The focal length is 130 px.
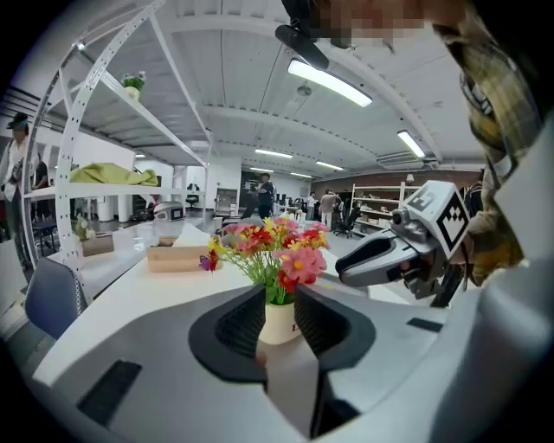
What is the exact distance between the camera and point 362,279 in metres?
0.127

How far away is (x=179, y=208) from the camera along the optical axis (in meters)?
1.543

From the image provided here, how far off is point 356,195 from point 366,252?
18.278ft

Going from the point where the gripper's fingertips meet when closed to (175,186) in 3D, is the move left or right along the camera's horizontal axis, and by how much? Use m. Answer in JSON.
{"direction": "left", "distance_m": 1.725}

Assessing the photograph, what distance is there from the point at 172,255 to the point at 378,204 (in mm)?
5369

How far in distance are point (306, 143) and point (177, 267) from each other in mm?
4364

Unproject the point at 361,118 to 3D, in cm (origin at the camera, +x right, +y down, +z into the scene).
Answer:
(167.2, -213.3, 201.3)

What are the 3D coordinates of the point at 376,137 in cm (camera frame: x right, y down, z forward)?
(242.7, -212.2, 249.5)

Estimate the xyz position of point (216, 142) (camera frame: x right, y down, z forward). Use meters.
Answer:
(-2.171, -2.743, 3.861)

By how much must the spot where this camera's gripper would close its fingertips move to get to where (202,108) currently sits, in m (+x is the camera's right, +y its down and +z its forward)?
(-1.631, -2.450, 1.905)

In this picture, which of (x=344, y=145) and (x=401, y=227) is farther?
(x=344, y=145)

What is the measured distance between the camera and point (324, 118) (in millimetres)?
2335

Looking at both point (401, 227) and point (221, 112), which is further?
point (221, 112)

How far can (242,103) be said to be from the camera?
6.789ft

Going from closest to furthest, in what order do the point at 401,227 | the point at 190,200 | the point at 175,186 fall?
the point at 401,227 < the point at 175,186 < the point at 190,200

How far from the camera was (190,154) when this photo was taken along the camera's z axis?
1171 mm

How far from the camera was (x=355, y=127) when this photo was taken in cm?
240.2

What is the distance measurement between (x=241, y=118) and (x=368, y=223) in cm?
496.7

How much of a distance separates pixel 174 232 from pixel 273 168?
453.4cm

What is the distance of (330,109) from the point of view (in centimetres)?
201.3

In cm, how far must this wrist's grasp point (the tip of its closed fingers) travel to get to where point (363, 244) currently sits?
17.3

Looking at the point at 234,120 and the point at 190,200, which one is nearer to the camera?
the point at 234,120

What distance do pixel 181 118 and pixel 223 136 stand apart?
296.2 centimetres

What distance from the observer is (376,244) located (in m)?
0.196

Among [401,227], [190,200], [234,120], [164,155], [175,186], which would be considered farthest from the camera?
[190,200]

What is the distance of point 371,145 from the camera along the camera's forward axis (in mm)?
2978
